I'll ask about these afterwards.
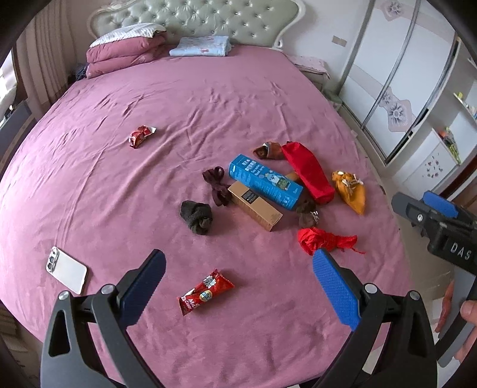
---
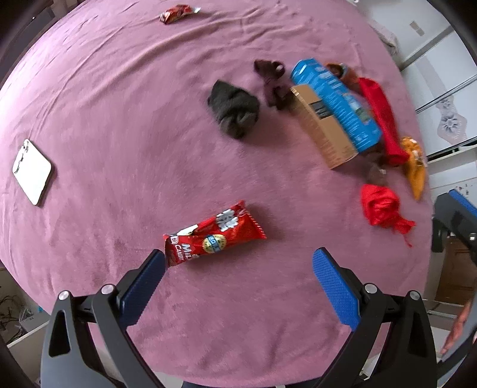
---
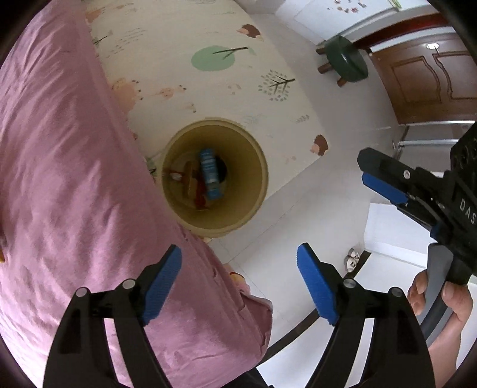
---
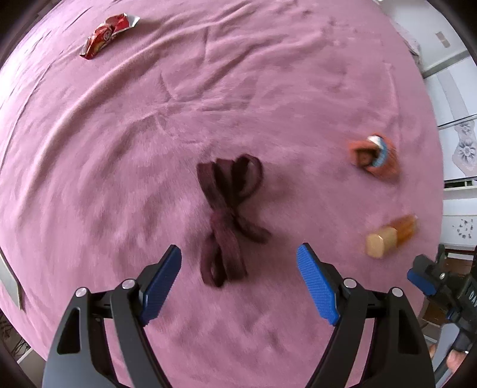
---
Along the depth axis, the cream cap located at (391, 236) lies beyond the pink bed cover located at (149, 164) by 0.02 metres.
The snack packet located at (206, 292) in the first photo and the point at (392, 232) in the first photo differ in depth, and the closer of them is the snack packet located at (206, 292) in the first photo.
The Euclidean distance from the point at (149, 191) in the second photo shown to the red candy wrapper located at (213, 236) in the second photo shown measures 0.09 metres.
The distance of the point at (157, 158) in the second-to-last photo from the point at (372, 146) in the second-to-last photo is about 1.51 metres.
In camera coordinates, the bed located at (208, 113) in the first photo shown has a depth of 0.59 metres.
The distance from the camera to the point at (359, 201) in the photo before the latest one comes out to 1.10 metres.
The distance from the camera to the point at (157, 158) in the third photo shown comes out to 0.61 metres.
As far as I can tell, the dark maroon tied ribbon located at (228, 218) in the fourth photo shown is 0.14 metres from the camera.
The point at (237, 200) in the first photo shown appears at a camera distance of 0.39 metres.
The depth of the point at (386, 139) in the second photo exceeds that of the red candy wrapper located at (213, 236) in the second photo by 0.05 metres.
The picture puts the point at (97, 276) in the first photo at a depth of 0.27 metres.
